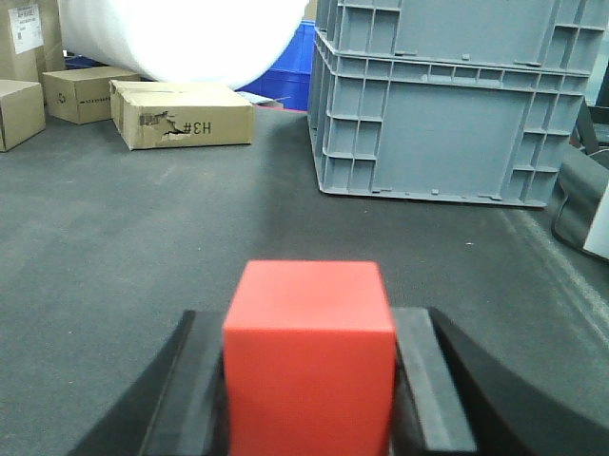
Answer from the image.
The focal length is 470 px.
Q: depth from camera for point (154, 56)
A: 42.5 in
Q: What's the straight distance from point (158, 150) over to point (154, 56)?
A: 11.1 in
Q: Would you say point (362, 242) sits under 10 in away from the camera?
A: no
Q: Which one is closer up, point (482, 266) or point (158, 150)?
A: point (482, 266)
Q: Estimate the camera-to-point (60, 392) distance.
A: 15.0 in
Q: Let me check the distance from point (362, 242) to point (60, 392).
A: 16.0 in
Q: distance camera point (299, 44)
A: 59.9 in
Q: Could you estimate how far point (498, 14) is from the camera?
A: 26.5 in
